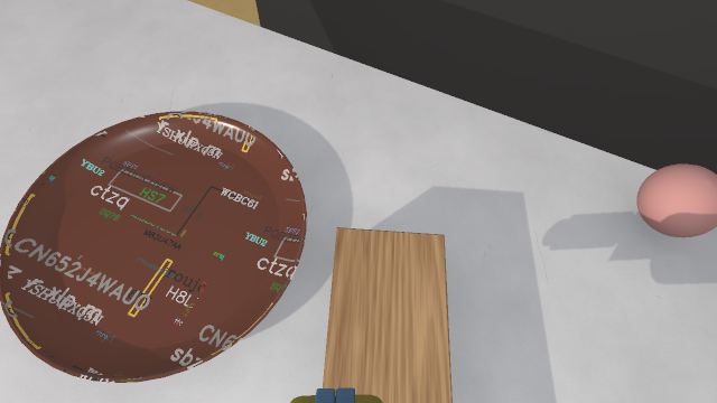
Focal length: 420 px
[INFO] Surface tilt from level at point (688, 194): 36°
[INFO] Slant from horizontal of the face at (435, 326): 0°
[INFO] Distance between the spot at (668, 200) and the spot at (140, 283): 29 centimeters
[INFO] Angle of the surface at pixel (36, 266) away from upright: 65°
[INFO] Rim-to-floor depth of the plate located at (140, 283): 1 centimeter
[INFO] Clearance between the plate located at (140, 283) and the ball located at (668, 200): 20 centimeters
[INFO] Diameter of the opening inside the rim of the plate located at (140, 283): 16 centimeters
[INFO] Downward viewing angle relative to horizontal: 61°
